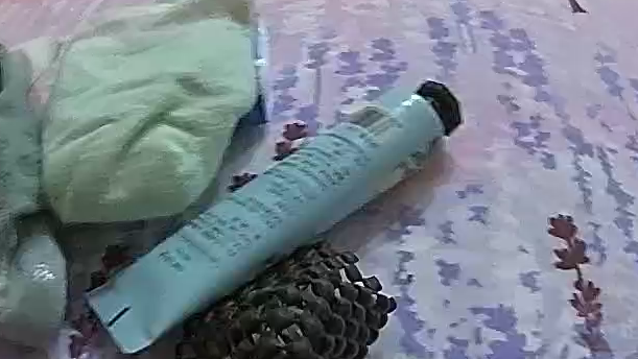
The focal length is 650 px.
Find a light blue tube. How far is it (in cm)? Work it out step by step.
Pixel: (384, 139)
Endpoints: (255, 178), (302, 244)
Apparent size = √((302 - 255)² + (244 - 178)²) = 81 px
True size ≈ 2.1 cm
Depth = focal length · true size / apparent size = 650 · 2.1 / 81 = 16.9 cm
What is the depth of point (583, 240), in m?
0.160
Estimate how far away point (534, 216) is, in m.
0.168
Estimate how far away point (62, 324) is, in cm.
16.3
